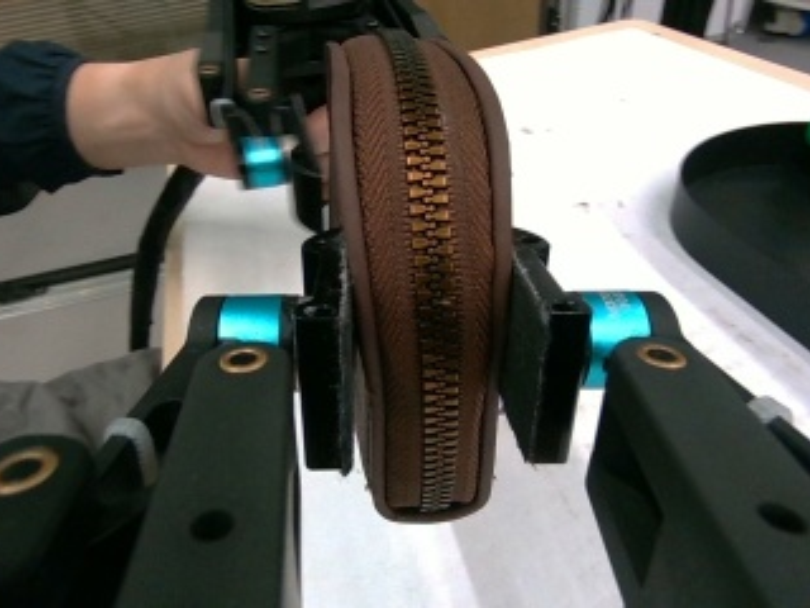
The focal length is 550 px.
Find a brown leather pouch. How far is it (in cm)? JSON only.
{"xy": [418, 181], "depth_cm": 9.2}
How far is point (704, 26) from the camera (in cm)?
129.0
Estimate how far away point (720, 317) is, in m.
0.26
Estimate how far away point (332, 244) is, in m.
0.11
